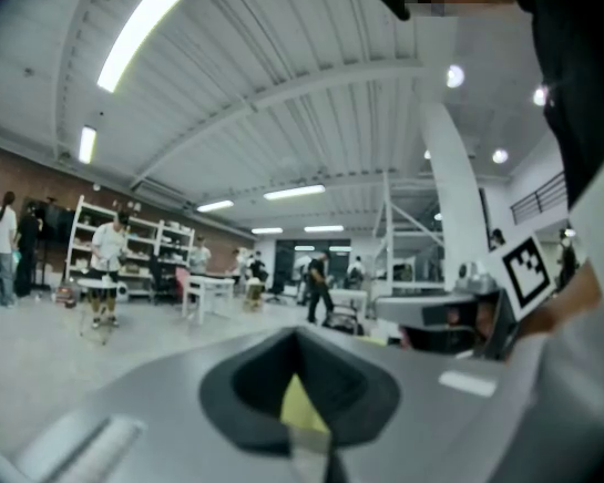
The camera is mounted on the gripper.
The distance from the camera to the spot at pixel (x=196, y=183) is 3407 mm.
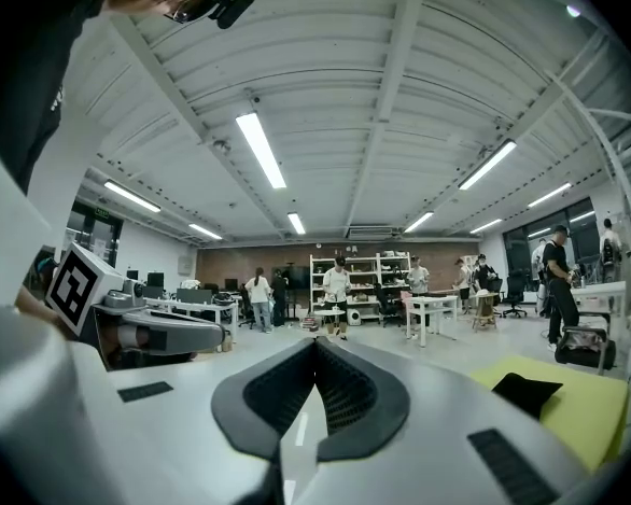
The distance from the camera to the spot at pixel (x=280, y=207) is 3655 mm.
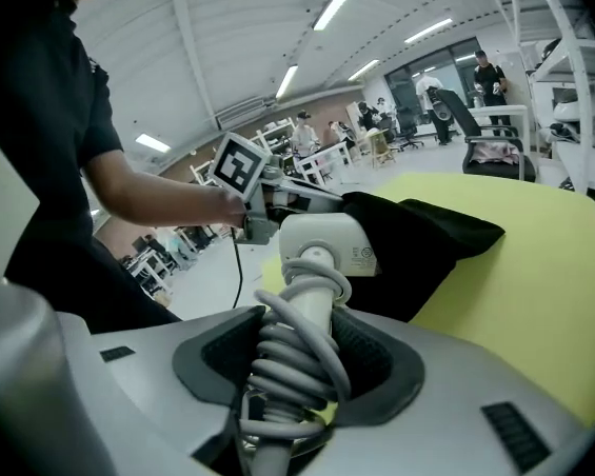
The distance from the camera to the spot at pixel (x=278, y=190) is 209 mm.
